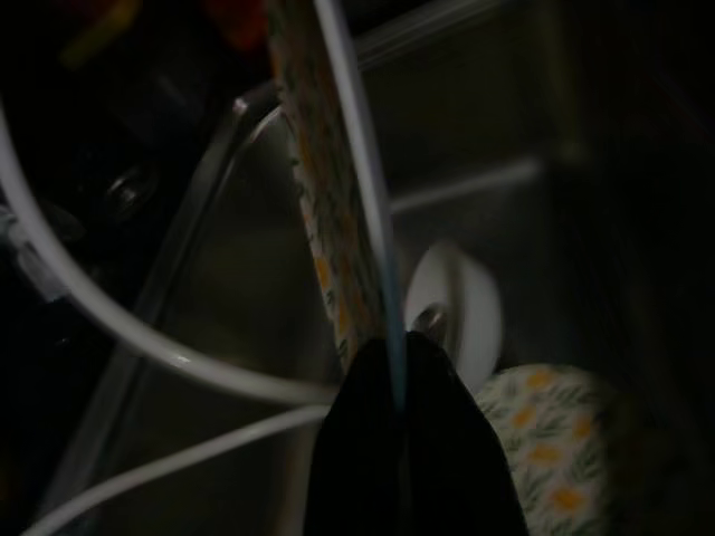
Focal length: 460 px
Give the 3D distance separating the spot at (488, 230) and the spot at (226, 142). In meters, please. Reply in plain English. As the crow flies, the spot at (488, 230) to the spot at (226, 142) is 0.278 m.
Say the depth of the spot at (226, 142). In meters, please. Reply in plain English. From where the picture was taken, the spot at (226, 142) is about 0.451 m away.
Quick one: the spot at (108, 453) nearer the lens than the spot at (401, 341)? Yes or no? no
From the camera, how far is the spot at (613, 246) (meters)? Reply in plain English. Looking through the camera, the spot at (613, 246) is about 0.369 m away.
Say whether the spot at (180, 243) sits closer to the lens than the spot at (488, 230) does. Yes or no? yes
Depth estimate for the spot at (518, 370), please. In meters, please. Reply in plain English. The spot at (518, 370) is at a depth of 0.336 m.
